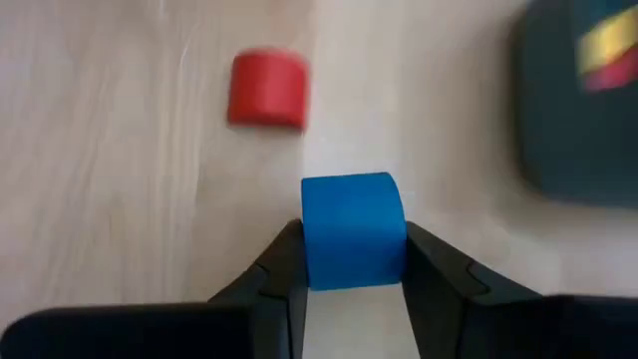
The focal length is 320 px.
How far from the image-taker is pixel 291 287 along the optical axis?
0.07 metres

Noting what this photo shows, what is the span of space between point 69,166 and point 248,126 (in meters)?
0.08

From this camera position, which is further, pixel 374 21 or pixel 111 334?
pixel 374 21

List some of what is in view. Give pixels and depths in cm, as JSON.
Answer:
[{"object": "small blue block", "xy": [354, 229], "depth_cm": 9.1}]

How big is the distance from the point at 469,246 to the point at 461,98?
7.9cm

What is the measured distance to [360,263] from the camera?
92 millimetres

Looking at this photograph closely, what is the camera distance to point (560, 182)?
0.463 feet

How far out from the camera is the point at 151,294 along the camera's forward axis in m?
0.14

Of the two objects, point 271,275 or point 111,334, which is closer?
point 111,334

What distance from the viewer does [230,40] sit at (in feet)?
0.52

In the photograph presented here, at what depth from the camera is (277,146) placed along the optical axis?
0.508 feet

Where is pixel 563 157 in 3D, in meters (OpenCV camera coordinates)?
(0.104, -0.010, 0.136)

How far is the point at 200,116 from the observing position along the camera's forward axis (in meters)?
0.15

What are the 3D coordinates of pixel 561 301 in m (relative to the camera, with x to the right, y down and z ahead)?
(0.031, 0.015, 0.041)

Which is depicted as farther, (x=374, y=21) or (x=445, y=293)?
(x=374, y=21)

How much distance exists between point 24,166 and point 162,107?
0.06 metres

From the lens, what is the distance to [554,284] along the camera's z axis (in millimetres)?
166

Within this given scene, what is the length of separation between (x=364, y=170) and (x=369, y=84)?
4.5 cm
